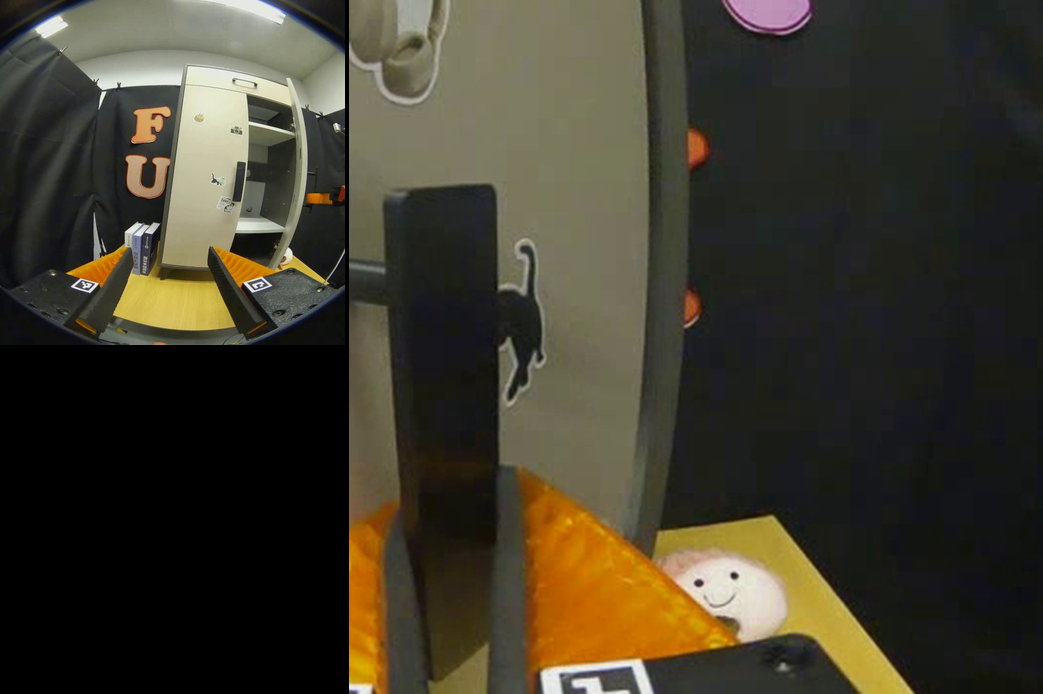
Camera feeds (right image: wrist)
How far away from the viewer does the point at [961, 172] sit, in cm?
31.6cm.

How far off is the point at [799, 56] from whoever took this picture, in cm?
Somewhere near 27.0cm.

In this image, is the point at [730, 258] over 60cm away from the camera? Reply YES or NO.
NO

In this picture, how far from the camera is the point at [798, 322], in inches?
12.3in, roughly.

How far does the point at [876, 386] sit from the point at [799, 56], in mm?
194mm or so.

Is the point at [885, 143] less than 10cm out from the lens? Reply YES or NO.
NO

